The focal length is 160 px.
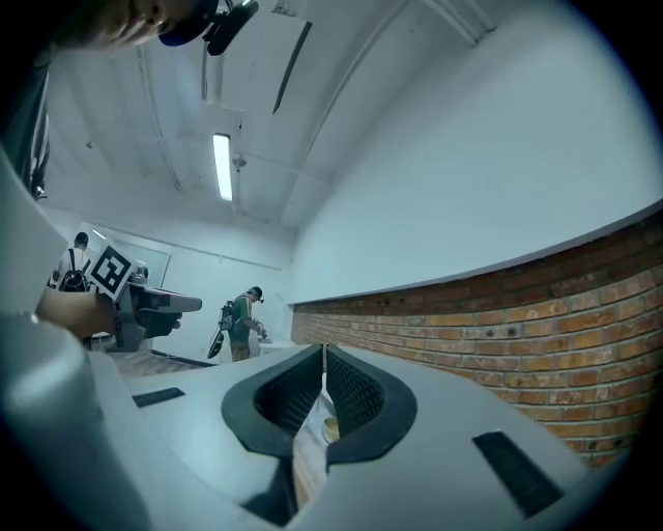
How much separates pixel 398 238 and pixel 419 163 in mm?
467

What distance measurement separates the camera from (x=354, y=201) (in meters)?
1.34

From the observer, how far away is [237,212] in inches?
117.83

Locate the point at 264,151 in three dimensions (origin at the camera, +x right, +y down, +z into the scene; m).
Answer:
(-0.939, -1.654, 1.880)

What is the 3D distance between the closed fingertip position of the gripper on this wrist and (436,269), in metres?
0.66

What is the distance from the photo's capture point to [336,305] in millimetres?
1540

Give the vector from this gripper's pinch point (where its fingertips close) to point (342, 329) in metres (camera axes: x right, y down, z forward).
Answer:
(0.123, 0.515, 1.233)

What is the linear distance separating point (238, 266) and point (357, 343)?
2.67 meters

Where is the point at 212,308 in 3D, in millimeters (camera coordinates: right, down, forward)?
(-2117, 775, 2408)

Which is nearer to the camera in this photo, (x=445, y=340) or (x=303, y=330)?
(x=445, y=340)

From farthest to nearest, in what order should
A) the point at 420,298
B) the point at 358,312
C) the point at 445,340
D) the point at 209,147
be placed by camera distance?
the point at 209,147 > the point at 358,312 > the point at 420,298 > the point at 445,340

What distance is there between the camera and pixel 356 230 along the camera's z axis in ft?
3.99

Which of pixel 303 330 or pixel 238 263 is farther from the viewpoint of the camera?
pixel 238 263

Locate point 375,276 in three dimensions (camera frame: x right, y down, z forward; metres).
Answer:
(0.276, 0.063, 0.913)

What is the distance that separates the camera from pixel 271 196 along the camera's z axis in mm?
2748

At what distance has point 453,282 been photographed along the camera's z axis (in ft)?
2.01

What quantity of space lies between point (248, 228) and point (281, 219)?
0.73 m

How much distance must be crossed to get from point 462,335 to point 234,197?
353.1 cm

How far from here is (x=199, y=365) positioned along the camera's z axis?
6.609 feet

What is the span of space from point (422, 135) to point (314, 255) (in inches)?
65.33

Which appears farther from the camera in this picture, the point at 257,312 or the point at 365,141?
the point at 257,312

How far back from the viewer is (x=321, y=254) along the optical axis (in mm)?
1796

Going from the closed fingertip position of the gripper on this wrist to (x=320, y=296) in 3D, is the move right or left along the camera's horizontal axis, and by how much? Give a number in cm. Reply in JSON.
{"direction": "left", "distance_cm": 8.3}

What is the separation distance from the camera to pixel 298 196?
2.53 metres

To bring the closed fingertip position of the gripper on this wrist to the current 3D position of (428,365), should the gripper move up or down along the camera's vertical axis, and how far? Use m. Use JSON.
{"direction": "down", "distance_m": 0.427}

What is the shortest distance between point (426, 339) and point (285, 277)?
286.0cm

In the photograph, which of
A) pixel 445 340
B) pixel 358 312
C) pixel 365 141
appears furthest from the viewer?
pixel 365 141
